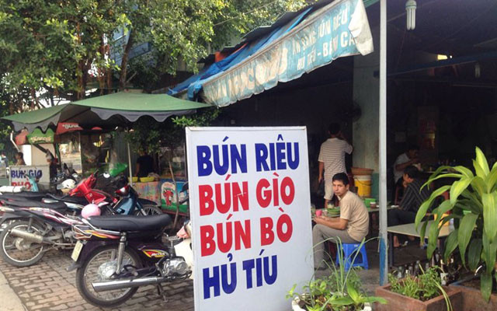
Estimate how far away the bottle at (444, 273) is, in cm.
307.7
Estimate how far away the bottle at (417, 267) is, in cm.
358.4
